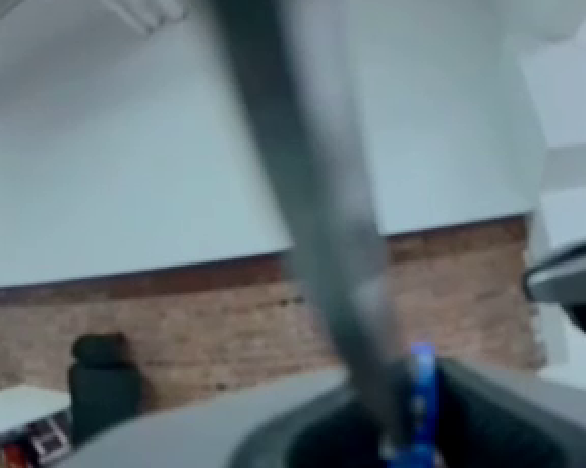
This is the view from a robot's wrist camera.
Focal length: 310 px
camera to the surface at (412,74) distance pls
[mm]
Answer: 1150 mm
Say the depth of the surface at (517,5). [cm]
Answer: 84.7 cm
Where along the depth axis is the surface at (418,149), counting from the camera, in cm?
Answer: 111.5 cm
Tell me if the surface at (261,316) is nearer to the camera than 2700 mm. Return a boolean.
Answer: True
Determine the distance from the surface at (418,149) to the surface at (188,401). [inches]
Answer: 62.3 in
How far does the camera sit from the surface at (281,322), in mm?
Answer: 1372 mm
